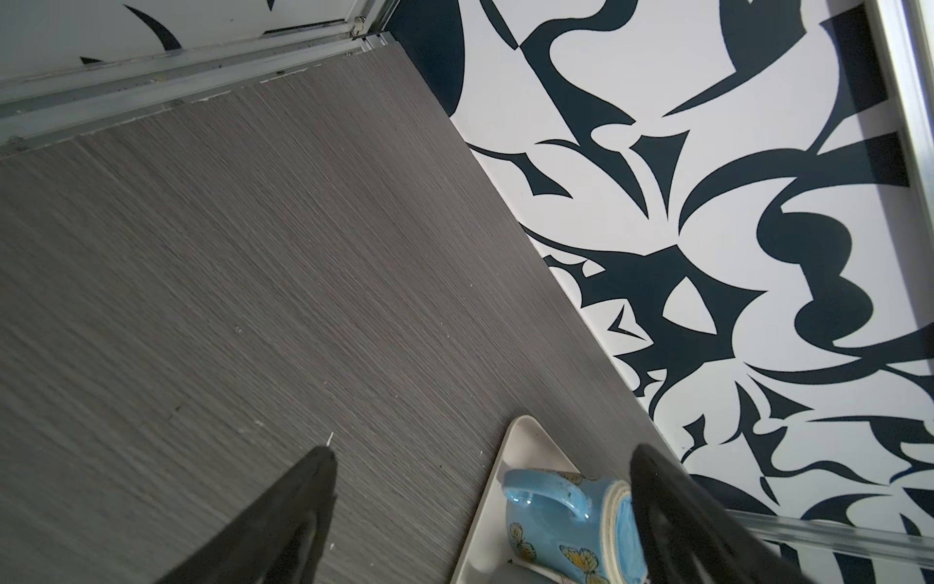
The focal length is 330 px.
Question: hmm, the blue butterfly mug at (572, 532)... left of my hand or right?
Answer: Right.

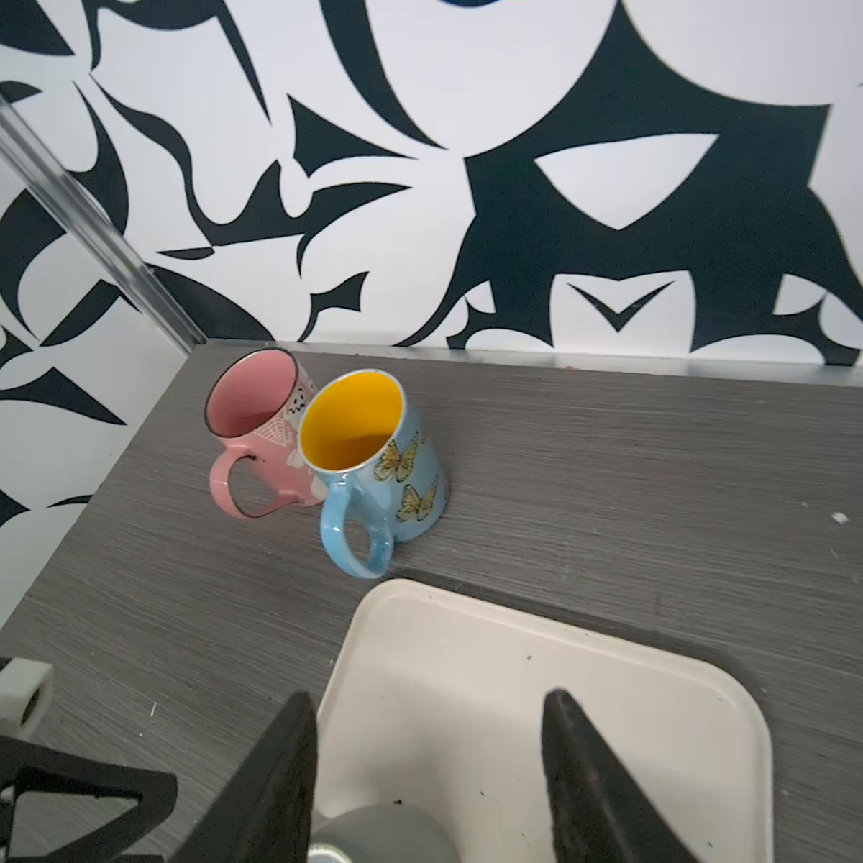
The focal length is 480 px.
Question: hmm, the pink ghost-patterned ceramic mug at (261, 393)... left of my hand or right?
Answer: Left.

